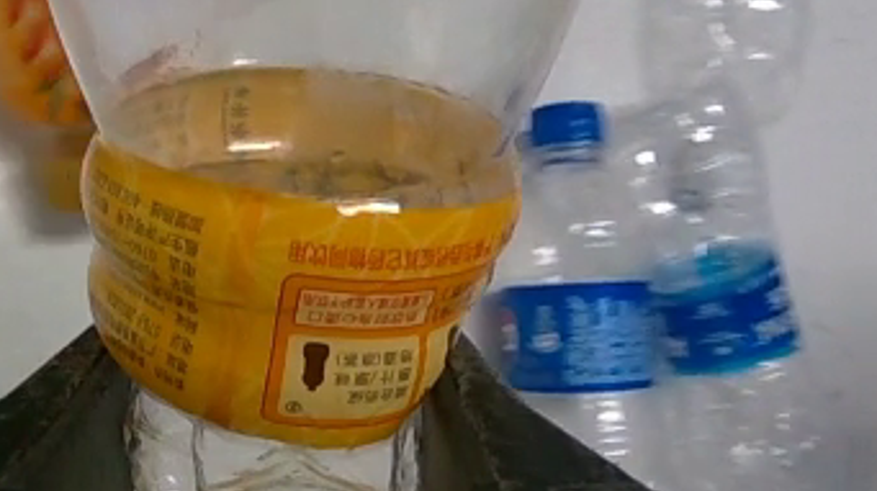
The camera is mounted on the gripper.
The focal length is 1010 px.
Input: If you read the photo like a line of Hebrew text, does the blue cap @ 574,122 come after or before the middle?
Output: before
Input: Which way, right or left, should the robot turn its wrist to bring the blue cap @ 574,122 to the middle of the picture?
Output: right
